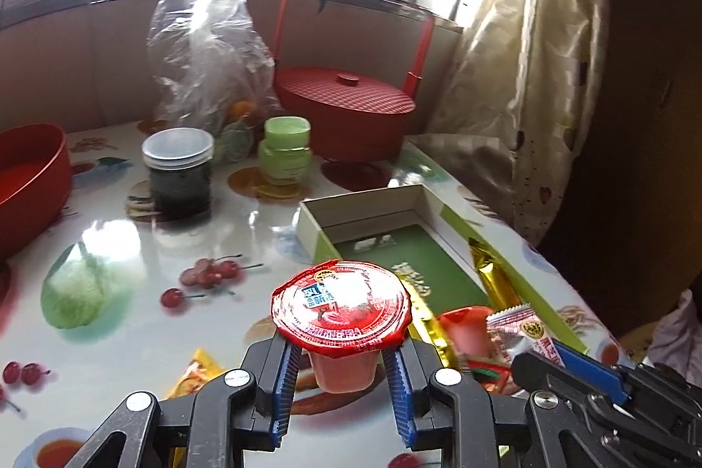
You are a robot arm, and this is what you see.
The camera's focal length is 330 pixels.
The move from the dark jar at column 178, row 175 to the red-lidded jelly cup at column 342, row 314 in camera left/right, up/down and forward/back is 14.6 cm to the right, 7.8 cm down and 17.0 cm back.
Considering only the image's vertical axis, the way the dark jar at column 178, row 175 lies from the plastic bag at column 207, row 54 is down.
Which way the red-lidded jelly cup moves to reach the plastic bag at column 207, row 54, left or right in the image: left.
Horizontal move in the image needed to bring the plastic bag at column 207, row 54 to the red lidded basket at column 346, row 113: right.
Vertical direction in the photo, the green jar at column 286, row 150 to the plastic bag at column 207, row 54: up.
